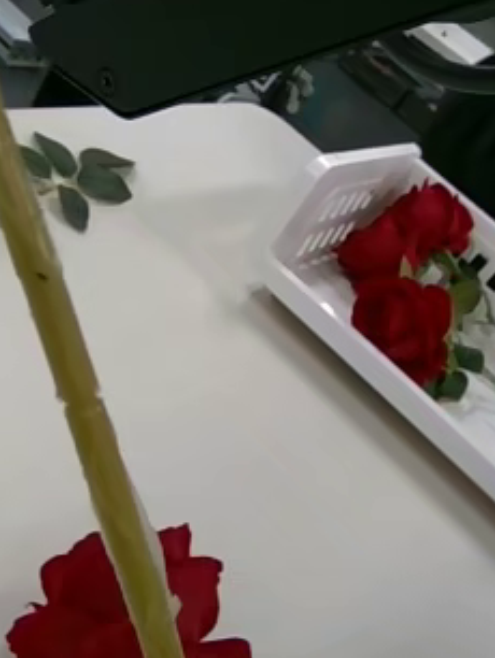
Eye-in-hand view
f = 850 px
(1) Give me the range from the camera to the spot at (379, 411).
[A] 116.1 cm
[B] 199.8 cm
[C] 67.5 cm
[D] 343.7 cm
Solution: [C]
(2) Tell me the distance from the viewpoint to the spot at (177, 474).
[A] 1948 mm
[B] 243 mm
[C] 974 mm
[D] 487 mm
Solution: [D]
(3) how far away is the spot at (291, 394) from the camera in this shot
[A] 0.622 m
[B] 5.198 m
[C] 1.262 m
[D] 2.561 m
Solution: [A]
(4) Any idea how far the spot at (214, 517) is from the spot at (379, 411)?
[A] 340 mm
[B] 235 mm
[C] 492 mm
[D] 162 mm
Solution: [B]
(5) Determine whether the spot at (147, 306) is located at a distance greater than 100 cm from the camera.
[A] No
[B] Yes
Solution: [A]
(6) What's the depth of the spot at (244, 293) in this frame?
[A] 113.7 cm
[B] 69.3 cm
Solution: [B]
